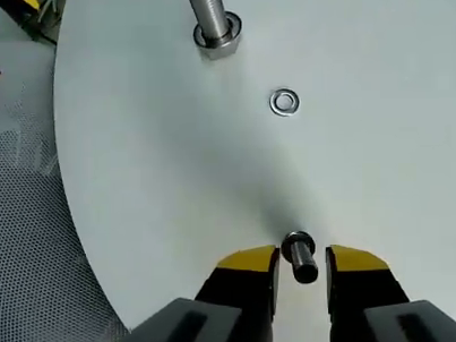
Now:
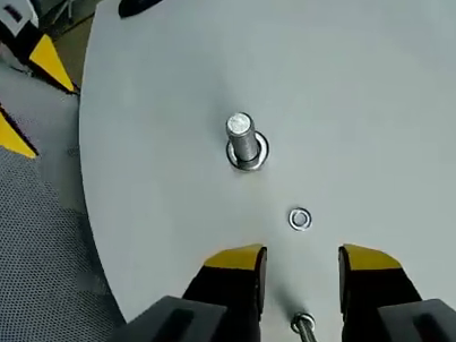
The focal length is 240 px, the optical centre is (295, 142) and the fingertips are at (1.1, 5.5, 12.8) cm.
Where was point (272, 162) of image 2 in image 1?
[248, 45]
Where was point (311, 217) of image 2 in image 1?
[299, 100]
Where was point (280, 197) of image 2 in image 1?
[259, 81]
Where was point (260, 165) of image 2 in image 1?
[233, 44]
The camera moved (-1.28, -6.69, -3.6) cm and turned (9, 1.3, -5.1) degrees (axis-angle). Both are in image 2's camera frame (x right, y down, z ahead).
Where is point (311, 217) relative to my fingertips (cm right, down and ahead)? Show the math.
Match in image 1: (299, 100)
Lens distortion: small
Corrected for the turn = (299, 100) rotated by (-9, -1.3, 5.1) degrees = (296, 138)
Parallax in y = 138 - 217 = -79 px
Pixels from centre = 138 - 142 = -4 px
Depth = (focal length × move down - pixels from centre × move ahead) / parallax = (240 × (-6.69) - (-4) × (-3.6)) / (-79) = (-1605.6 - 14.4) / (-79) = -1620 / (-79) = 20.5 cm
Right of the camera ≈ 1.5 cm
Down from the camera ≈ 6.6 cm
From the fingertips = (right, down, depth) - fingertips = (1.5, 6.6, 20.5) - (1.1, 5.5, 12.8) = (0.4, 1.1, 7.7) cm
Between the fingers? no
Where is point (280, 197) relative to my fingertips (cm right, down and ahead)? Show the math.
Match in image 1: (259, 81)
Lens distortion: small
Corrected for the turn = (259, 81) rotated by (-9, -1.3, 5.1) degrees = (258, 117)
Parallax in y = 117 - 197 = -80 px
Pixels from centre = 117 - 142 = -25 px
Depth = (focal length × move down - pixels from centre × move ahead) / parallax = (240 × (-6.69) - (-25) × (-3.6)) / (-80) = (-1605.6 - 90) / (-80) = -1695.6 / (-80) = 21.2 cm
Right of the camera ≈ -1.4 cm
Down from the camera ≈ 5.0 cm
From the fingertips = (right, down, depth) - fingertips = (-1.4, 5.0, 21.2) - (1.1, 5.5, 12.8) = (-2.5, -0.5, 8.4) cm
Between the fingers? no
